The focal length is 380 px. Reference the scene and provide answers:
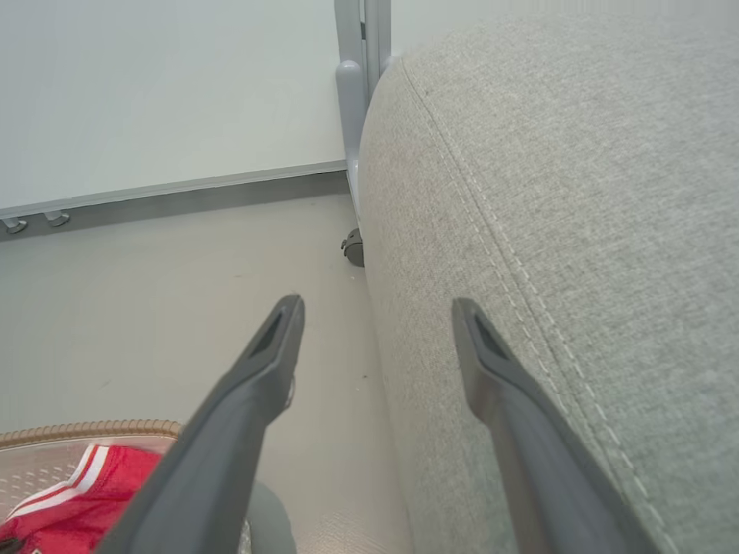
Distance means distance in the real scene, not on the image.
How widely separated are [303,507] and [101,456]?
0.192 metres

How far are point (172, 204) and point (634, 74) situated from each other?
2.502 feet

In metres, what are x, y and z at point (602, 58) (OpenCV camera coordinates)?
(0.124, -0.117, 0.200)

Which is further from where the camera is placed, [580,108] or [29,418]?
[29,418]

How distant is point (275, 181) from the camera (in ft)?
2.510

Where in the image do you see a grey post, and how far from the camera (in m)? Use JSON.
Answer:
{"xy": [352, 92], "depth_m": 0.572}

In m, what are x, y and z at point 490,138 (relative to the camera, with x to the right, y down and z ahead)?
(0.059, -0.068, 0.186)

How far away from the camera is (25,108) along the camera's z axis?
522 mm

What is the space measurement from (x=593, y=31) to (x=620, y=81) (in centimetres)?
7.3

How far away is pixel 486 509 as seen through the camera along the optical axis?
12.4 cm

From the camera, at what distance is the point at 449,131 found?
0.208 meters

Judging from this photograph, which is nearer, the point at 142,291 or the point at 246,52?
the point at 246,52

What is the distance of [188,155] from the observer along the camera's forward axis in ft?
2.019

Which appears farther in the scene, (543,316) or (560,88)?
(560,88)

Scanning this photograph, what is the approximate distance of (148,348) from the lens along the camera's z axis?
0.513m

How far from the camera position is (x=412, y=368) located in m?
0.184

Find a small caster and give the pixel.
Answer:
(354,248)

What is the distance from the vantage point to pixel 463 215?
173mm

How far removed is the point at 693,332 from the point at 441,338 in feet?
0.275

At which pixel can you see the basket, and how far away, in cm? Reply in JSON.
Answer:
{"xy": [24, 438], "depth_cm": 28.1}
